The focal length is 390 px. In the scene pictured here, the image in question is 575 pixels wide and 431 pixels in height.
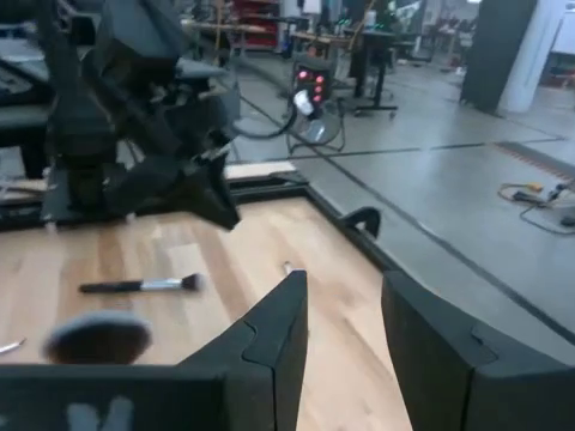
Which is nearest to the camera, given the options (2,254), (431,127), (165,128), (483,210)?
(165,128)

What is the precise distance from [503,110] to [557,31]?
1.07 metres

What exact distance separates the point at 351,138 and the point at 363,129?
0.38 metres

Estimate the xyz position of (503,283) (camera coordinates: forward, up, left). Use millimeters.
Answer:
(1992, -359, -1148)

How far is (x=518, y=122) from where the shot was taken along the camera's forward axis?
196.43 inches

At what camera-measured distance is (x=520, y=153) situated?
3970 millimetres

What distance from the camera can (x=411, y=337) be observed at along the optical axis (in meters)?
0.08

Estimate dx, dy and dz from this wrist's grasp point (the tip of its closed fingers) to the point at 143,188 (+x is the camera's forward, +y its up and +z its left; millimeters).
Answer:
(230, 42, 139)

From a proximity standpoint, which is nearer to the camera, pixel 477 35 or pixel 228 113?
pixel 228 113

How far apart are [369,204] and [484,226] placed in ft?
2.56

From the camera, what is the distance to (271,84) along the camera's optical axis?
463.9cm

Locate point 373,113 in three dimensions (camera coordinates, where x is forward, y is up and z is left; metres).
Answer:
(4.868, 1.295, -1.087)

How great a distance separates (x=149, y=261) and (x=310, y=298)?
224mm

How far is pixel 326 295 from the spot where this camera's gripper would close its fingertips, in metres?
0.40

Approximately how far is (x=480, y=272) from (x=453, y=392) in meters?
2.27

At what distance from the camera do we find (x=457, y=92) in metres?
5.34

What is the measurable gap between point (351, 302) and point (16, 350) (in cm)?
36.0

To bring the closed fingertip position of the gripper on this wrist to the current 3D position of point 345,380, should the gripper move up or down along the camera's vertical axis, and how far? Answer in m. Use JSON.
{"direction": "down", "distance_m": 0.145}

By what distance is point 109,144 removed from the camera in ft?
1.85

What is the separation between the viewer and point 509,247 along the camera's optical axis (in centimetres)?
232.1

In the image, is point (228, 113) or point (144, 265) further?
point (144, 265)

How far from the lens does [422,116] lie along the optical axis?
491.3cm

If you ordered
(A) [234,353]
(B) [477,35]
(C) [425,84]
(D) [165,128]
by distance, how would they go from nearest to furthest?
(A) [234,353]
(D) [165,128]
(B) [477,35]
(C) [425,84]

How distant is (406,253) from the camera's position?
219.3cm

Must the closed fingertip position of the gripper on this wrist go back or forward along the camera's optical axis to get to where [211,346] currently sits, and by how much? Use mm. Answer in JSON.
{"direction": "back", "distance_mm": 43}

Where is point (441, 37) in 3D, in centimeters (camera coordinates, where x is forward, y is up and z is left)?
(504.6, 236.5, -204.8)
